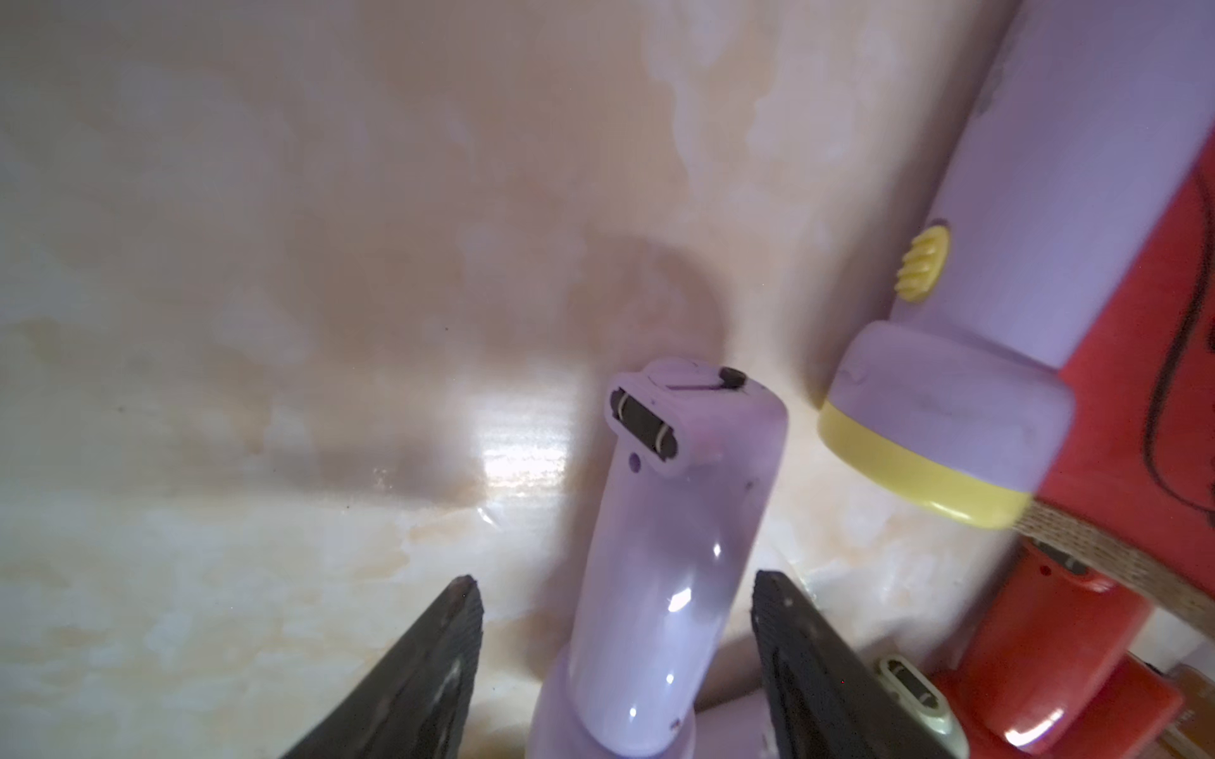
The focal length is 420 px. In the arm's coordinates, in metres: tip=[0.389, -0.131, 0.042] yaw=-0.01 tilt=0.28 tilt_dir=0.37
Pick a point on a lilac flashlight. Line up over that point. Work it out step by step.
Lilac flashlight: pixel (684, 498)
Going straight down, the gripper lands at: (612, 604)
Offset right in the picture: about 0.013 m
Offset up in the picture: about 0.031 m
Picture right, in the arm's axes = (cos(yaw), sin(yaw)) = (cos(-0.01), sin(-0.01)) = (1.000, -0.010)
Picture up, in the arm's axes = (-sin(yaw), cos(yaw)) = (0.010, 1.000)
Move = offset right * picture right + offset up * picture up = 0.013 * (1.000, -0.010) + 0.031 * (0.010, 1.000) = (0.013, 0.031) m
Goal = tip + move = (0.389, -0.131) + (0.013, 0.031) = (0.402, -0.100) m
Distance to move = sqrt(0.013^2 + 0.031^2) = 0.034 m
Lined up already (within 0.02 m)? 0.034 >= 0.02, so no
